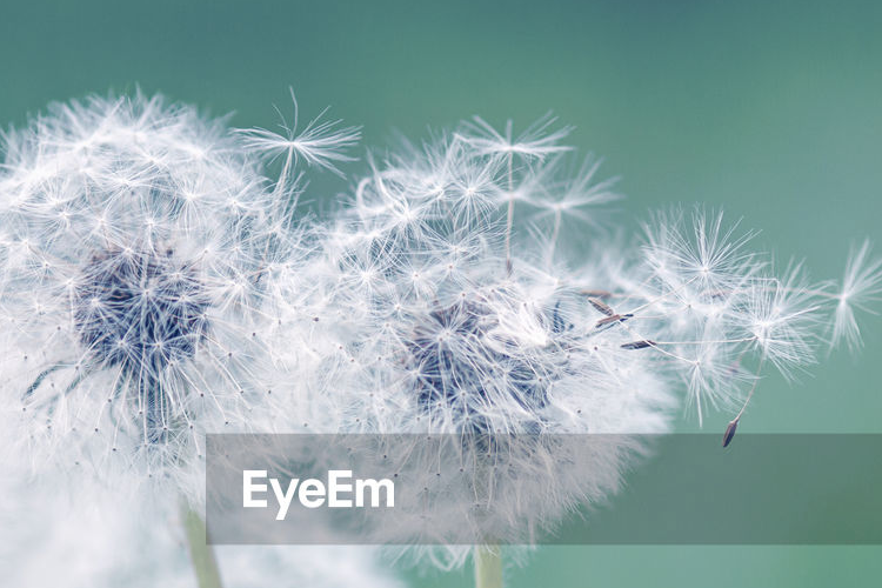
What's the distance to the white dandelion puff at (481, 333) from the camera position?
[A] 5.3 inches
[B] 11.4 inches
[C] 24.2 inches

A

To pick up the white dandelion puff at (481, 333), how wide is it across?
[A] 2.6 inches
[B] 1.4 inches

B

